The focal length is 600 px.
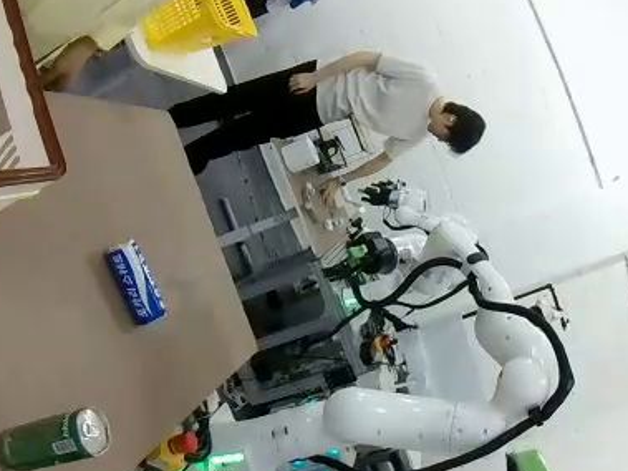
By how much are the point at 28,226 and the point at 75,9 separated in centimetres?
35.4

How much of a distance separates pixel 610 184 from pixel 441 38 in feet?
4.02

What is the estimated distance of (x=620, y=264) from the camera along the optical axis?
3098mm

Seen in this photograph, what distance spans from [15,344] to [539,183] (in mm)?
2957

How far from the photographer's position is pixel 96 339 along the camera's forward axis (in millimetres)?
926

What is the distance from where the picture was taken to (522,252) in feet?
10.56

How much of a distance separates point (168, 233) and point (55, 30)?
22.00 inches

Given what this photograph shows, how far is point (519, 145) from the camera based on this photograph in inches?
123.69

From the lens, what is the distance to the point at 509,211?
126.13 inches

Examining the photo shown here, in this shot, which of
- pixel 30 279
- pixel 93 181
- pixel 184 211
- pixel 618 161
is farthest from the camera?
pixel 618 161

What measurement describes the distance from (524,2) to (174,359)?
2.79m

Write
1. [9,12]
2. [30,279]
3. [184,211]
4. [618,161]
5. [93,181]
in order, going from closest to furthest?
1. [9,12]
2. [30,279]
3. [93,181]
4. [184,211]
5. [618,161]

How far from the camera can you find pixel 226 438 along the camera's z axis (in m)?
1.18

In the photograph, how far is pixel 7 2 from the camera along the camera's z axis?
0.54 m

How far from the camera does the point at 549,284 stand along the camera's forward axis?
3.20 m

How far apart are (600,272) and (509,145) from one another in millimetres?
885

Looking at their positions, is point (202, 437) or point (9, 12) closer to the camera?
point (9, 12)

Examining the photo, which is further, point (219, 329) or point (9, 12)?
point (219, 329)

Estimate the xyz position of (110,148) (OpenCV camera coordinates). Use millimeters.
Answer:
(-402, -178, 1141)

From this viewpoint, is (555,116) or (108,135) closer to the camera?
(108,135)

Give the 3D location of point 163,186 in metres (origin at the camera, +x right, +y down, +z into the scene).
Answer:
(-0.352, -0.118, 1.378)

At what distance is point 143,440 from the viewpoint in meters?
0.98

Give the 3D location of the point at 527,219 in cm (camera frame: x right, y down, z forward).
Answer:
(117.9, -10.2, 318.8)
